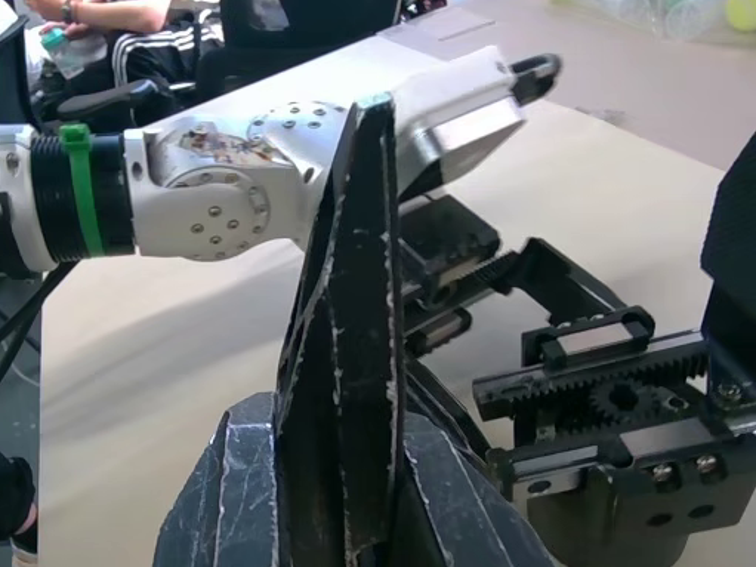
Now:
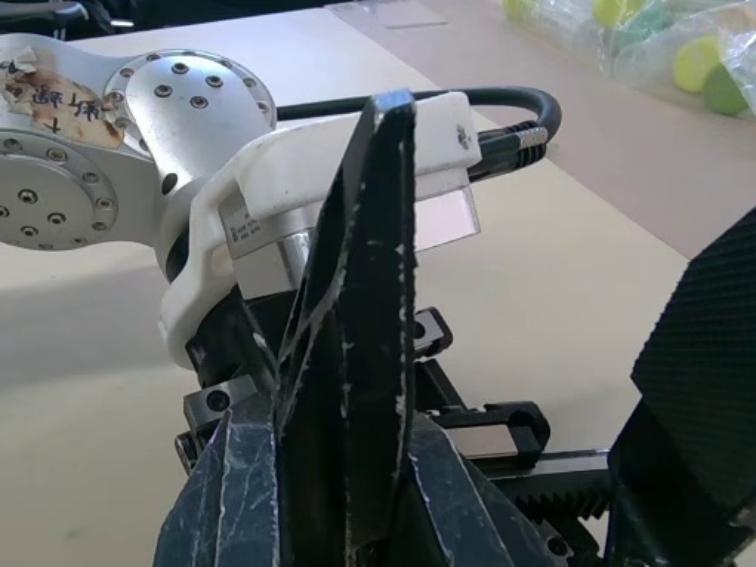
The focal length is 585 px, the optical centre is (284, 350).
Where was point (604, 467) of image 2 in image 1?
[700, 338]
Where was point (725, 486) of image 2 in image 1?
out of view
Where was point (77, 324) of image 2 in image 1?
[248, 333]
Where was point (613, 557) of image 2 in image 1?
[712, 388]
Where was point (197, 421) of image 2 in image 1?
hidden
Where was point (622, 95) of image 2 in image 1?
[677, 51]
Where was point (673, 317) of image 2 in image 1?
[717, 215]
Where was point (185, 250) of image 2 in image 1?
hidden
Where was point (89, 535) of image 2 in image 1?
hidden
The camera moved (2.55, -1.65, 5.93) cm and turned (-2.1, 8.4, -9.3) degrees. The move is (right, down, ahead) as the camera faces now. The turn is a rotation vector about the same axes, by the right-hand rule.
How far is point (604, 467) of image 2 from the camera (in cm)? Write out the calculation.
Match in image 1: (700, 338)
Lens distortion: small
With the camera's turn undone = (700, 338) rotated by (2.1, -8.4, 9.3) degrees = (581, 374)
Parallax in y = 374 - 467 = -93 px
Pixels from centre = 374 - 350 = 24 px
Depth = (focal length * move down - pixels from centre * move ahead) / parallax = (585 * (-1.65) - 24 * 5.93) / (-93) = (-965.25 - 142.32) / (-93) = -1107.57 / (-93) = 11.9 cm
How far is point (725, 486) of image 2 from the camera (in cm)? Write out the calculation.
Match in image 1: out of view, so can't triangulate
Depth by eye ≈ 8.0 cm
